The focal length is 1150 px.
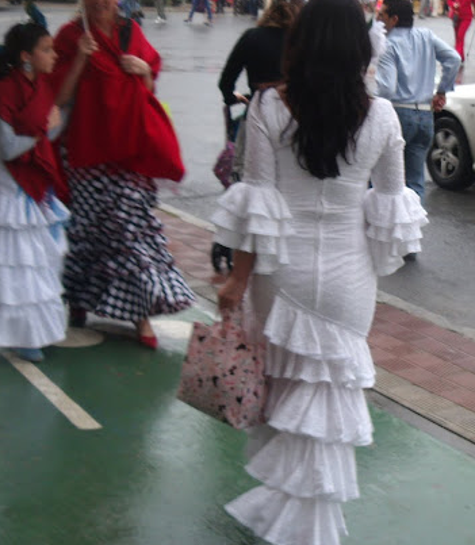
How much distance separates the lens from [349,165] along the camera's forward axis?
139 inches

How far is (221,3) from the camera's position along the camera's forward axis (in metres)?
37.7

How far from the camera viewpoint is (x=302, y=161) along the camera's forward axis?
11.5 feet

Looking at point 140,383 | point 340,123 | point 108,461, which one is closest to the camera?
point 340,123

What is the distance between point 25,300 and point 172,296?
29.1 inches

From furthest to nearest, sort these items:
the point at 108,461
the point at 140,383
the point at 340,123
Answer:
the point at 140,383 > the point at 108,461 > the point at 340,123

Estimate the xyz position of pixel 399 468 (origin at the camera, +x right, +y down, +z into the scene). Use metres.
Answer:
(0.66, 0.79, 4.69)

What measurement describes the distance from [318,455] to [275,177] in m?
0.86

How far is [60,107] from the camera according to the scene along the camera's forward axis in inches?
226

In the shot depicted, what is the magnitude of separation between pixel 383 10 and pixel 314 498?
5.16 m

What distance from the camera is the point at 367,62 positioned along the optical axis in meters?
3.49

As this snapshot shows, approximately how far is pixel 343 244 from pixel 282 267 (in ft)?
0.67

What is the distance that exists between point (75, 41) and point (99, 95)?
0.98 feet

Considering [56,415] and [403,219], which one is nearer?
[403,219]

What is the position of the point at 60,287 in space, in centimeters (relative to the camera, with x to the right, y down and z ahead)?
(-89, 7, 583)

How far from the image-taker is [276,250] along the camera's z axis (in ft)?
11.4

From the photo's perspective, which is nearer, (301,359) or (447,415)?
(301,359)

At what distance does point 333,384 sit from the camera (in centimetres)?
356

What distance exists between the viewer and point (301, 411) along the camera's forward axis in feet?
11.6

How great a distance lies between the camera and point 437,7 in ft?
137

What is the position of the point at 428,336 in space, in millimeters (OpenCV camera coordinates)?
(1067, 355, 6462)

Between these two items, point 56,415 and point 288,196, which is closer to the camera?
point 288,196

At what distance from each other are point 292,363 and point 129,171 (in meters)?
2.49
